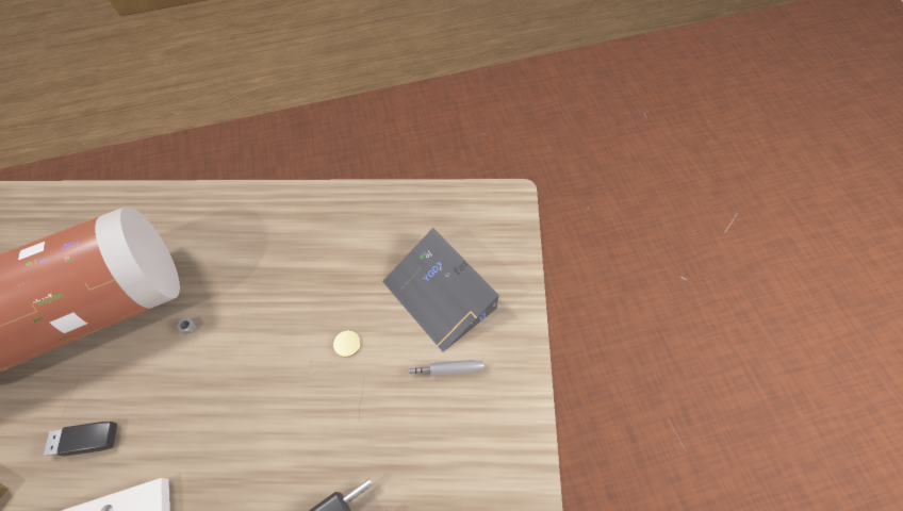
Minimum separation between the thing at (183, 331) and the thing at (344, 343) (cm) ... 10
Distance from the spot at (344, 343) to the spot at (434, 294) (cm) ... 7
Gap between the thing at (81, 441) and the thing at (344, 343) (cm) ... 14
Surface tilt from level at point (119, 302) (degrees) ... 79
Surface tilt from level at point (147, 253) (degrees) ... 90
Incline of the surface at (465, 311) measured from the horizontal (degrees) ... 25
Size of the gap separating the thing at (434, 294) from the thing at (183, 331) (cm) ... 13
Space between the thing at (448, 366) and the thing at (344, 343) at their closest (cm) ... 4
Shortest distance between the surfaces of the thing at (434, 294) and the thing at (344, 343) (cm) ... 4
